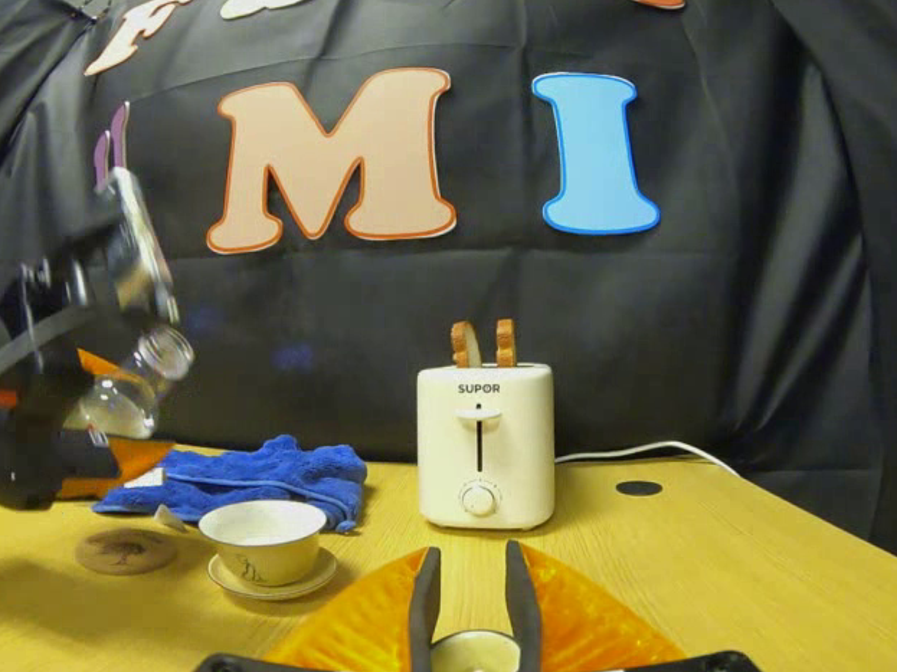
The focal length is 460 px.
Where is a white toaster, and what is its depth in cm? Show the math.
Position in the image: (485, 406)
Opposite edges: (418, 446), (553, 446)
Size in pixels = 553 − 418 = 135 px
Real size ≈ 12.4 cm
Depth = focal length × real size ÷ size in pixels = 460 × 12.4 ÷ 135 = 42.3 cm
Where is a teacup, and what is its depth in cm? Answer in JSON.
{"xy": [262, 531], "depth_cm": 28.1}
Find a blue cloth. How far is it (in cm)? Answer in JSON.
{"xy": [294, 474], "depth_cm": 41.1}
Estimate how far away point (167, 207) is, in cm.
60.2
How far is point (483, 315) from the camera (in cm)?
62.5
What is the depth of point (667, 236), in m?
0.586
